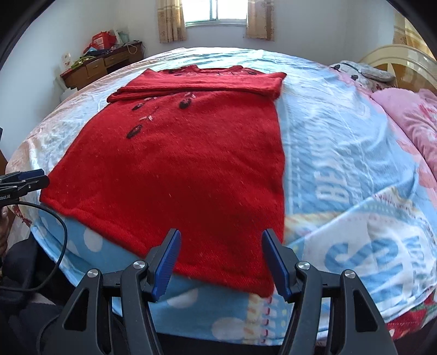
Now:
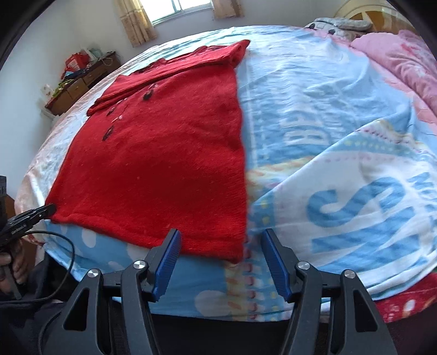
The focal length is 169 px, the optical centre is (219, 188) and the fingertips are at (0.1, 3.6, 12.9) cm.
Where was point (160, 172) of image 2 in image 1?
[198, 198]
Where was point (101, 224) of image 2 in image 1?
[115, 232]
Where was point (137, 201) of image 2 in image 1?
[167, 220]
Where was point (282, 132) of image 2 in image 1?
[315, 184]
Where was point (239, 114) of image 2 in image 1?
[283, 159]
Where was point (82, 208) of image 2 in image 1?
[91, 206]
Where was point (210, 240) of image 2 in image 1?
[244, 275]
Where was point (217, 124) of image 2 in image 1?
[261, 163]
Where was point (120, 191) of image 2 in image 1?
[145, 203]
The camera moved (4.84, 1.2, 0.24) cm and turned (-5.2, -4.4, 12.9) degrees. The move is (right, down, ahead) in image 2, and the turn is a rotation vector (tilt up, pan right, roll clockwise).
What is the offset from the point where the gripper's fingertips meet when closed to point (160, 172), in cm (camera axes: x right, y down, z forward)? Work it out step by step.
Match in image 1: (198, 198)
Lens distortion: small
Corrected for the turn = (198, 198) rotated by (5.2, 4.4, -12.9) degrees = (212, 186)
Parallax in x = 212 − 160 = 52 px
Pixels from centre = 212 − 219 = -7 px
Depth = (focal length × move right − pixels from centre × move ahead) / parallax = (169 × 4.84 − (-7) × 0.24) / 52 = (817.96 − (-1.68)) / 52 = 819.64 / 52 = 15.8 cm
Right of the camera ≈ -5.7 cm
Down from the camera ≈ -1.5 cm
From the fingertips = (right, down, depth) − fingertips = (-5.7, -1.5, 15.8) − (0.1, 3.6, 12.9) = (-5.8, -5.1, 2.9) cm
Is that point where the fingertips would close? no
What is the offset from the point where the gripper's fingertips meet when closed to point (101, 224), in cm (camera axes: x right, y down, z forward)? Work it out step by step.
Match in image 1: (115, 232)
Lens distortion: too large to triangulate
Depth ≈ 14.8 cm
Right of the camera ≈ -12.8 cm
Down from the camera ≈ 3.9 cm
From the fingertips = (right, down, depth) − fingertips = (-12.8, 3.9, 14.8) − (0.1, 3.6, 12.9) = (-12.9, 0.3, 1.9) cm
Is that point where the fingertips would close? no
